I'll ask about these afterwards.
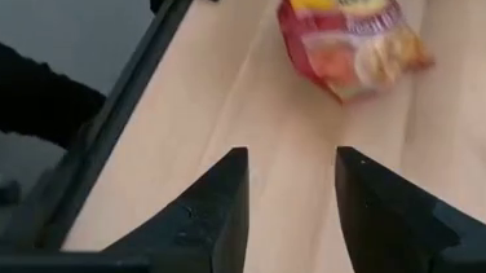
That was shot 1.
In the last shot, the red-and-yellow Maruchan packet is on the right.
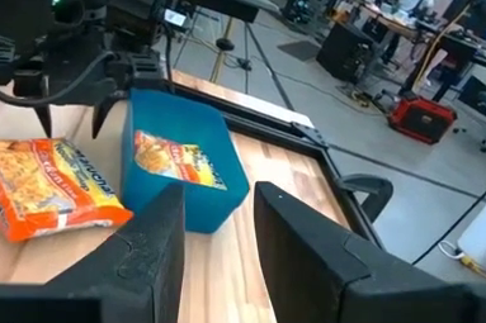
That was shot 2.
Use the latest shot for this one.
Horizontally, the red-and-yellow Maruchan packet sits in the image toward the left.
